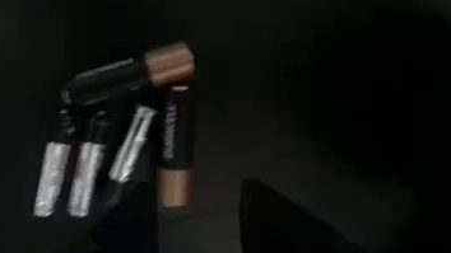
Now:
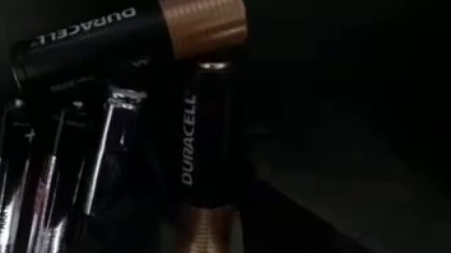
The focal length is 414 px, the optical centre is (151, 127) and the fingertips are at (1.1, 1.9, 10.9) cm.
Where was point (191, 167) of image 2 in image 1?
[172, 146]
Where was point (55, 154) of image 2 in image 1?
[88, 141]
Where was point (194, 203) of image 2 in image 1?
[164, 167]
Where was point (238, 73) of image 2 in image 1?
[190, 90]
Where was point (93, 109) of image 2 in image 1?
[112, 115]
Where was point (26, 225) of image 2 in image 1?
[68, 186]
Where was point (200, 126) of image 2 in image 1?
[176, 122]
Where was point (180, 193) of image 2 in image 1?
[156, 160]
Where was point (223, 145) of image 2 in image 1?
[181, 132]
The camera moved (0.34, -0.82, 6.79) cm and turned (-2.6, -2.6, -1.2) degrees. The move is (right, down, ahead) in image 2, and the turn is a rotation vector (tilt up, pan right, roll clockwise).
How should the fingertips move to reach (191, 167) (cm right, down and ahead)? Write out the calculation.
Same point in image 1: (172, 146)
Lens distortion: small
With the camera's turn undone = (172, 146) rotated by (2.6, 2.6, 1.2) degrees = (191, 128)
Disparity in y = 128 - 167 = -39 px
Pixels from centre = 128 - 127 = 1 px
Depth = (focal length · move down - pixels from centre · move ahead) / disparity = (414 · (-0.82) - 1 · 6.79) / (-39) = (-339.48 - 6.79) / (-39) = -346.27 / (-39) = 8.9 cm
Right of the camera = (x - centre x) · depth / focal length = (191 - 151) · 8.9 / 414 = 0.9 cm
Down from the camera = (y - centre y) · depth / focal length = (167 - 127) · 8.9 / 414 = 0.9 cm
Offset = (right, down, depth) - fingertips = (0.9, 0.9, 8.9) - (1.1, 1.9, 10.9) = (-0.2, -1.0, -2.0) cm
Between the fingers? maybe
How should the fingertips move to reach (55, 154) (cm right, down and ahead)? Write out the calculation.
Same point in image 1: (88, 141)
Lens distortion: small
With the camera's turn undone = (88, 141) rotated by (2.6, 2.6, 1.2) degrees = (107, 121)
Disparity in x = 107 - 55 = 52 px
Pixels from centre = 107 - 151 = -44 px
Depth = (focal length · move right - pixels from centre · move ahead) / disparity = (414 · 0.34 - (-44) · 6.79) / 52 = (140.76 - (-298.76)) / 52 = 439.52 / 52 = 8.5 cm
Right of the camera = (x - centre x) · depth / focal length = (55 - 151) · 8.5 / 414 = -2.0 cm
Down from the camera = (y - centre y) · depth / focal length = (154 - 127) · 8.5 / 414 = 0.6 cm
Offset = (right, down, depth) - fingertips = (-2.0, 0.6, 8.5) - (1.1, 1.9, 10.9) = (-3.1, -1.3, -2.4) cm
Between the fingers? no
